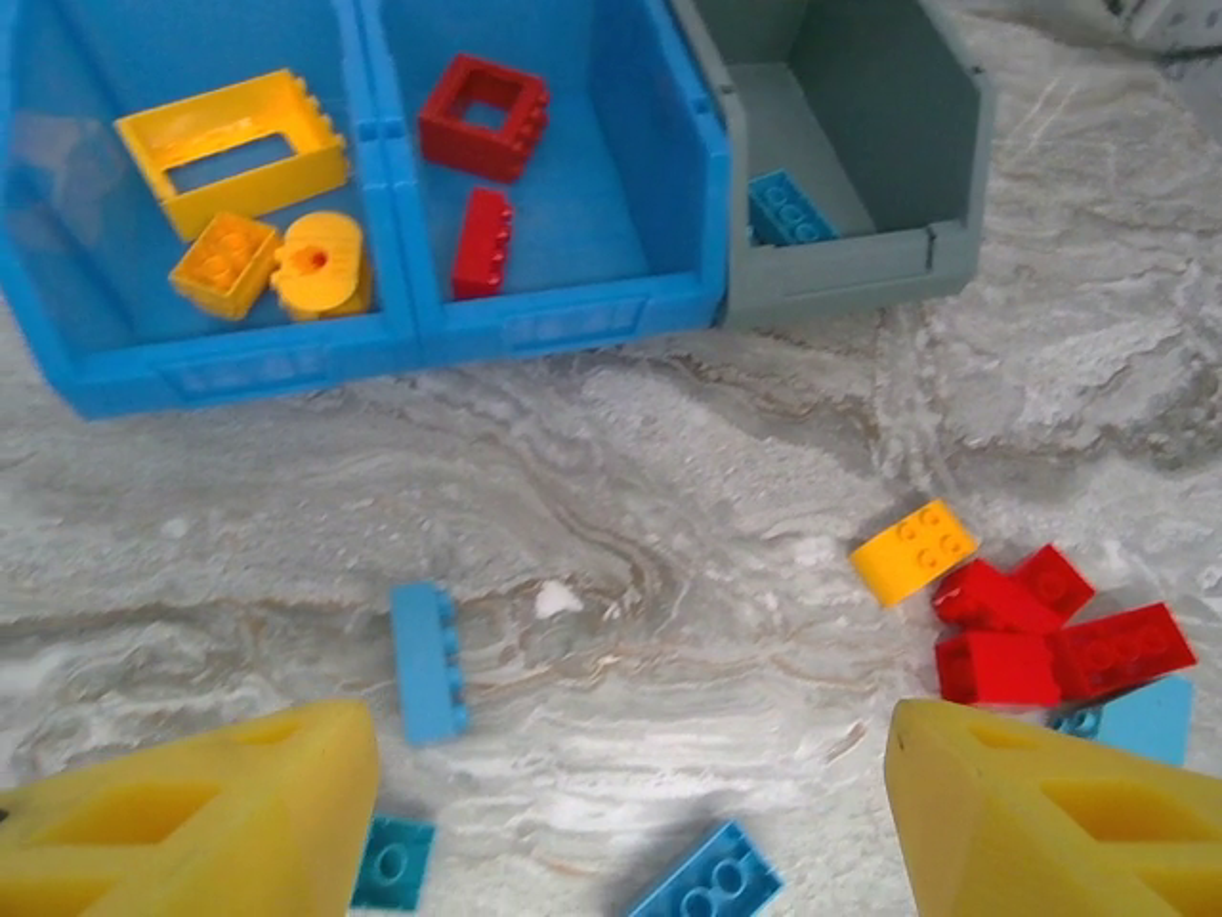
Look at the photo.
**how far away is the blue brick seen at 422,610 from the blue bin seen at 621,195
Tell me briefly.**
About 28.7 centimetres, straight-line.

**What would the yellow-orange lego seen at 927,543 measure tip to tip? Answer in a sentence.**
I'd guess 5.8 centimetres.

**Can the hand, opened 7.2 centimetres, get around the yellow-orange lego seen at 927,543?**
Yes

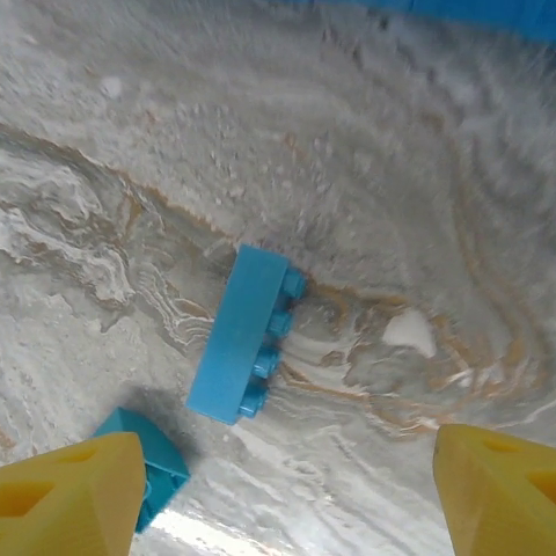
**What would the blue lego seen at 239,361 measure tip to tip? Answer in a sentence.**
I'd guess 6.3 centimetres.

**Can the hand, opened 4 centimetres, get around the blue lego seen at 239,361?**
Yes

